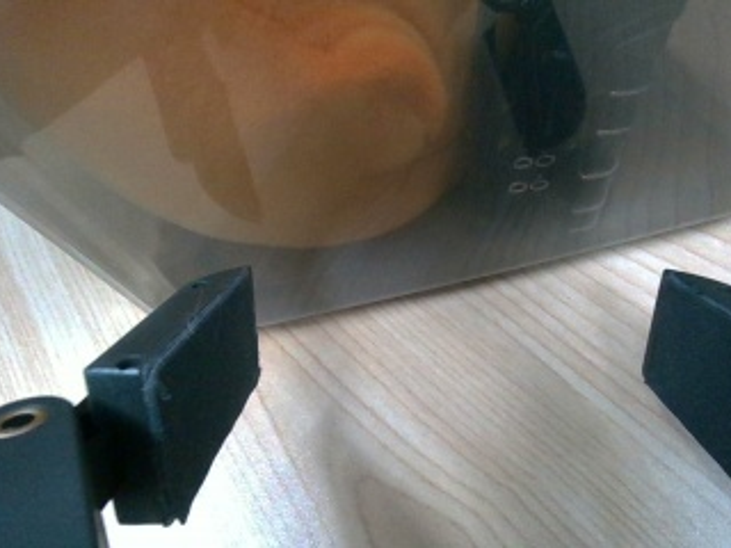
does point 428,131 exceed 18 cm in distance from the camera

Nope

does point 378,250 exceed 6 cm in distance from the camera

Yep

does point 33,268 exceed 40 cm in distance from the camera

Nope

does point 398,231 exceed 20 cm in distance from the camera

Nope

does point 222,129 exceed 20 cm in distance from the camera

Nope

